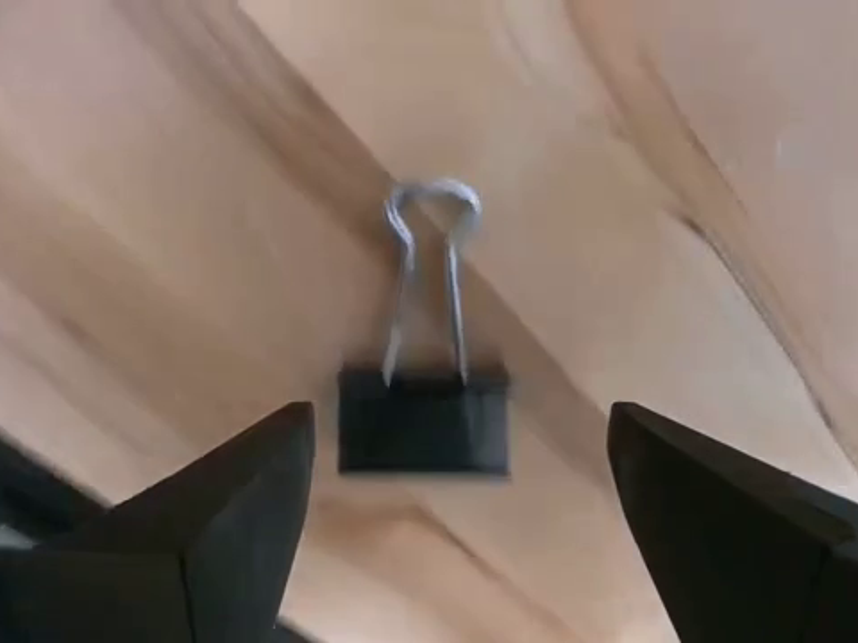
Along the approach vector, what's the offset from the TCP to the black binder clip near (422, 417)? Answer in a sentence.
Projected onto the approach axis, the distance from the fingertips to the black binder clip near (422, 417) comes to 9 mm.
